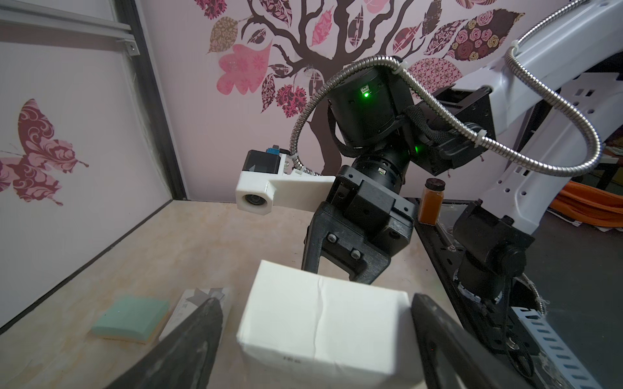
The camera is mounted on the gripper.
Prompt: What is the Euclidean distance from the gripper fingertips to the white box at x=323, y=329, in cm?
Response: 1.1 centimetres

